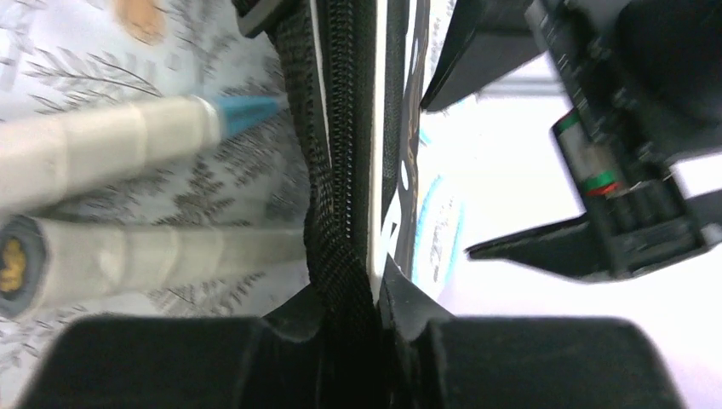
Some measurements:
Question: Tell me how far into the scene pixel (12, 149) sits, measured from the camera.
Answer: 4.2in

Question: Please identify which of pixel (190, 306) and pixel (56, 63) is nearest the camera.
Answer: pixel (56, 63)

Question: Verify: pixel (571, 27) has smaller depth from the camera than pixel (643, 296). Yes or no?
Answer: yes

